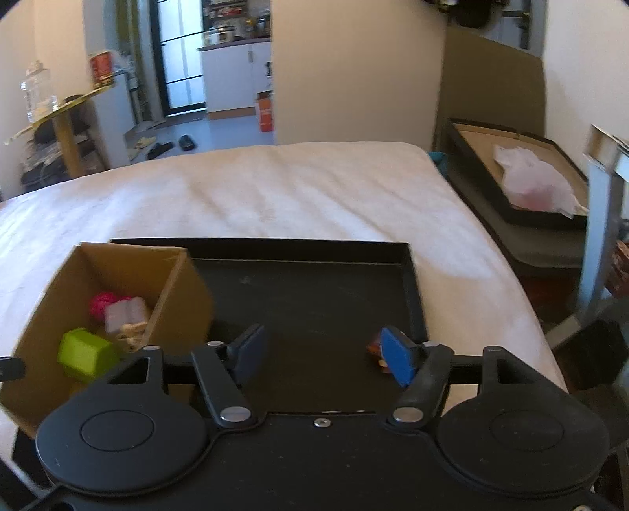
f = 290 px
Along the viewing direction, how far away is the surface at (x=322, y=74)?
123.1 cm

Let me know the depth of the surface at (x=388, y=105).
135.8 cm

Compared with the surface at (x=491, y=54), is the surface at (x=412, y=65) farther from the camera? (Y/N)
Y

